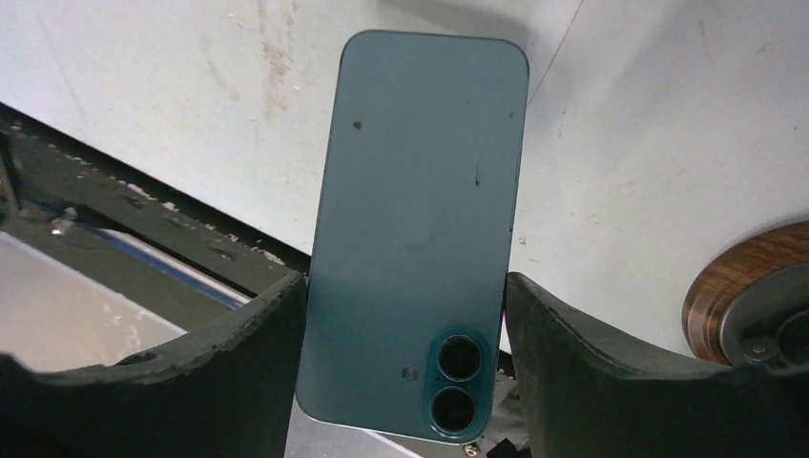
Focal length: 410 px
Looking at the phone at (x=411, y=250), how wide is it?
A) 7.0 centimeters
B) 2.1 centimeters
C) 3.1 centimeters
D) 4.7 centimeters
A) 7.0 centimeters
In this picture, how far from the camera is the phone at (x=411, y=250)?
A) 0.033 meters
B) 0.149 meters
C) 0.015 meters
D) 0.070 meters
B) 0.149 meters
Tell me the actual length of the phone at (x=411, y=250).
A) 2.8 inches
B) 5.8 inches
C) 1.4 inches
B) 5.8 inches
